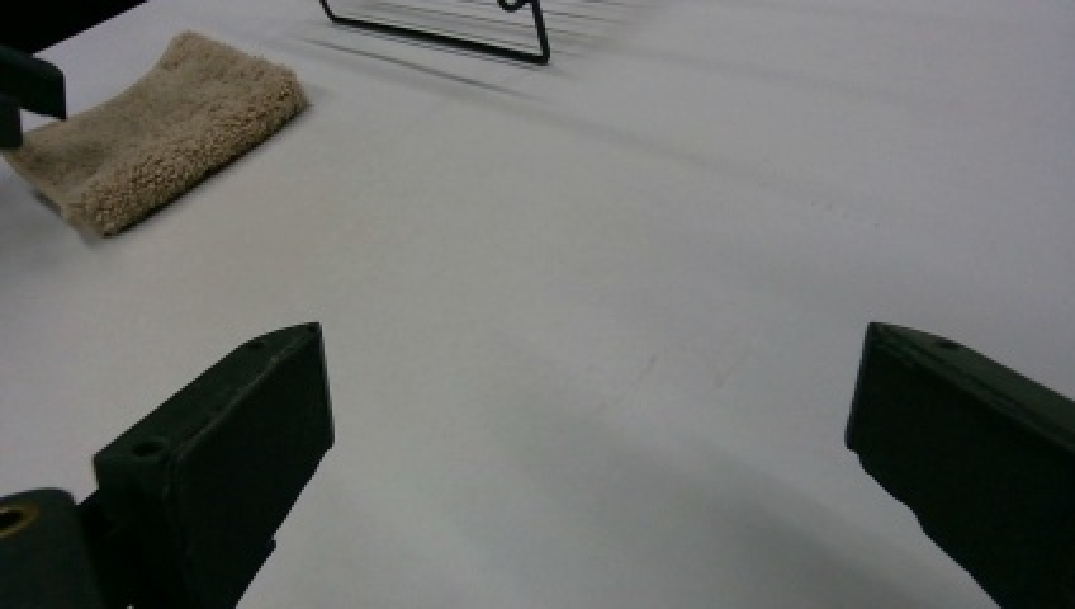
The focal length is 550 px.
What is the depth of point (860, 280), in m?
0.16
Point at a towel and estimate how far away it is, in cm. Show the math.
Location: (112, 161)
Opposite edges: (50, 199), (265, 59)
Span in the image = √((265 - 50)² + (199 - 59)²) = 257 px
Actual span ≈ 12.5 cm
Distance from the camera = focal length · actual span / span in the image = 550 · 12.5 / 257 = 26.8 cm
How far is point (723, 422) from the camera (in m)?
0.14
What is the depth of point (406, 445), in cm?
15.3
